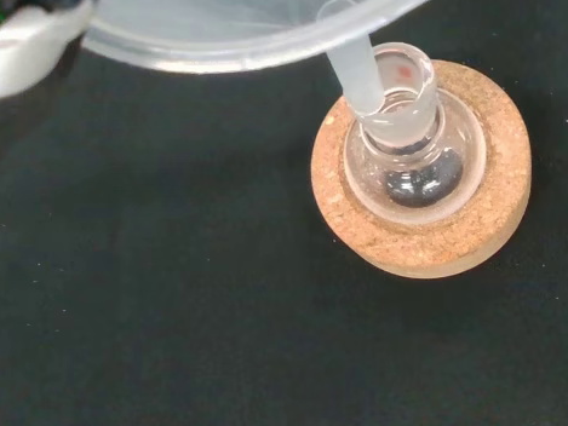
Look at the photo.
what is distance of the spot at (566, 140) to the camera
The camera is 285 mm from the spot at (566, 140).

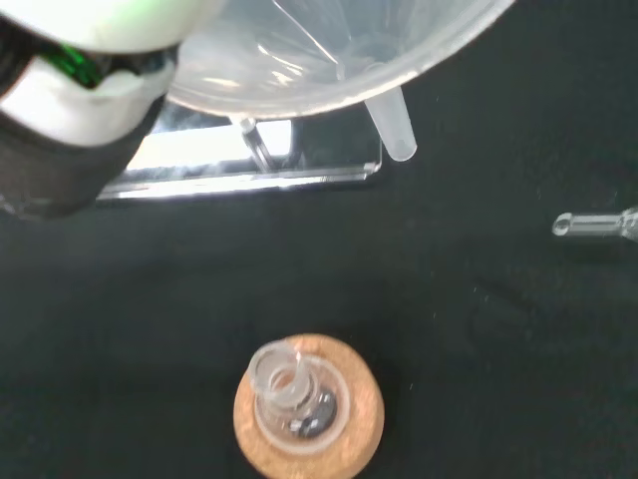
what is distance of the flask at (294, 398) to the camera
The camera is 283 mm from the flask at (294, 398).

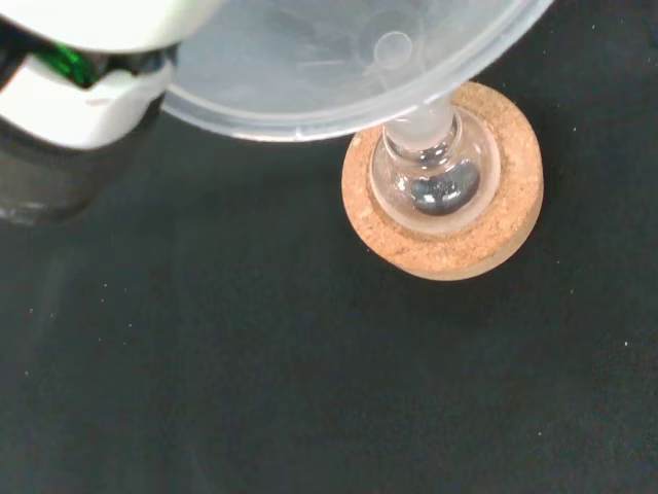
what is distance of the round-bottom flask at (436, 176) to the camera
The camera is 232 mm from the round-bottom flask at (436, 176).

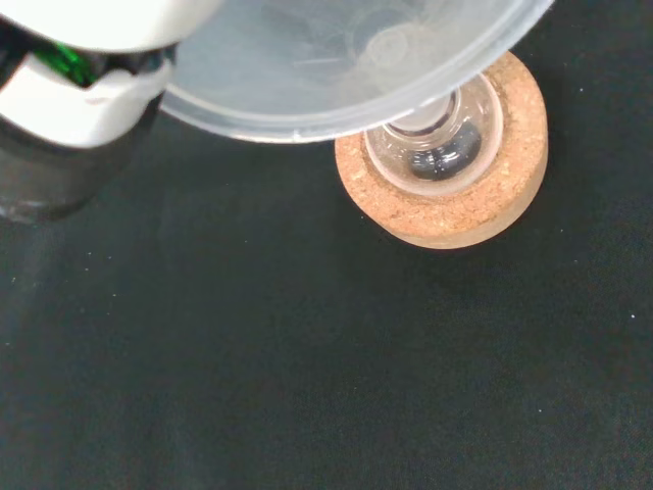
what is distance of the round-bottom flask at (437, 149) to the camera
The camera is 225 mm from the round-bottom flask at (437, 149).

